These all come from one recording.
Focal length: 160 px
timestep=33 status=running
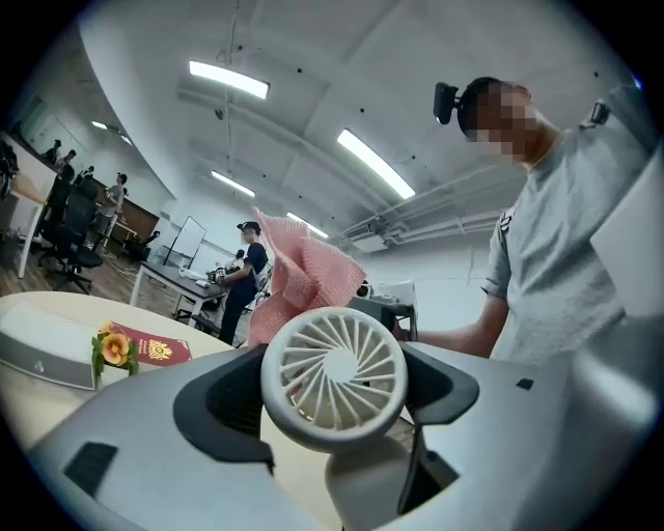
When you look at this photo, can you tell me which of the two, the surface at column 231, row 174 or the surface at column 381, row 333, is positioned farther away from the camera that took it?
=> The surface at column 231, row 174.
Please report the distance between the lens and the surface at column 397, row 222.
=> Approx. 301 cm.
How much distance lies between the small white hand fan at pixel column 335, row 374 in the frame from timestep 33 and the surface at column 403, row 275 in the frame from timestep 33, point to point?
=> Approx. 345 cm.
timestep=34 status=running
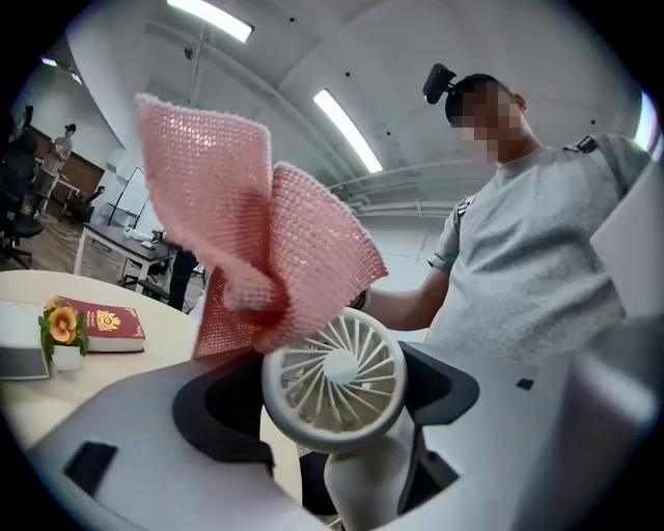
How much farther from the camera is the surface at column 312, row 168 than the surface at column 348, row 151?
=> Approx. 66 cm.
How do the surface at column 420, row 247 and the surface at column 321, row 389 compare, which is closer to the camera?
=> The surface at column 321, row 389.
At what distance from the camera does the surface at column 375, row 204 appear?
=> Approx. 298 cm.
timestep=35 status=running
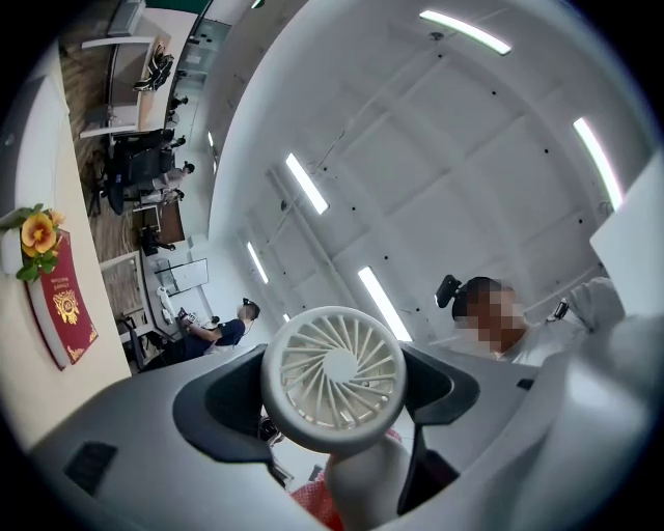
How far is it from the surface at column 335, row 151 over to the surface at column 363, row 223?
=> Approx. 156 cm.
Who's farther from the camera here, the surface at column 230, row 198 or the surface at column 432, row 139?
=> The surface at column 230, row 198.
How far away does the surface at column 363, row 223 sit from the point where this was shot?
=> Approx. 281 cm.
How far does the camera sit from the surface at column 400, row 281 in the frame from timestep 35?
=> Approx. 269 cm.
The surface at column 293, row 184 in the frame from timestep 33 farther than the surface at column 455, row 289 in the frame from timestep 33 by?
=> Approx. 144 cm.
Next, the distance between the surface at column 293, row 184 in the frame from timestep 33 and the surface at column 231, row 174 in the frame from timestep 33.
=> Approx. 192 cm.
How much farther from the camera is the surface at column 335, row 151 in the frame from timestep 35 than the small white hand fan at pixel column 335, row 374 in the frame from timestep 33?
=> 259 cm.
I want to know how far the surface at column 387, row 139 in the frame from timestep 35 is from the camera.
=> Approx. 214 cm.
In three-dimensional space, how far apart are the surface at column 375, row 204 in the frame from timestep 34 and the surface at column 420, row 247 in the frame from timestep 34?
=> Approx. 124 cm.
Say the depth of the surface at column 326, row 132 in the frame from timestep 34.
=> Approx. 228 cm.
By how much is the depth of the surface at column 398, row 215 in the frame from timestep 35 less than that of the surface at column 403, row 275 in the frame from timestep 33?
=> 74 cm.
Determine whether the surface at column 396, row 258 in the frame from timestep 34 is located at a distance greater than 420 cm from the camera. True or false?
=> False.
